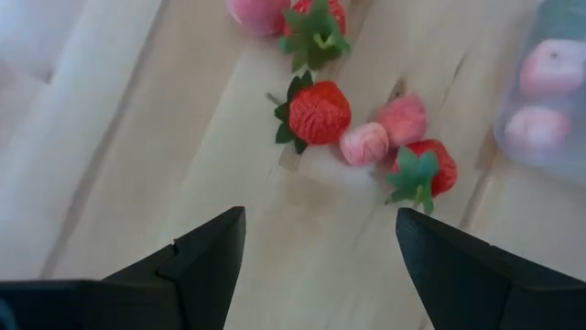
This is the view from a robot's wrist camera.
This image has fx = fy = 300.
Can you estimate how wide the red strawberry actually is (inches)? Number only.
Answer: 1.2
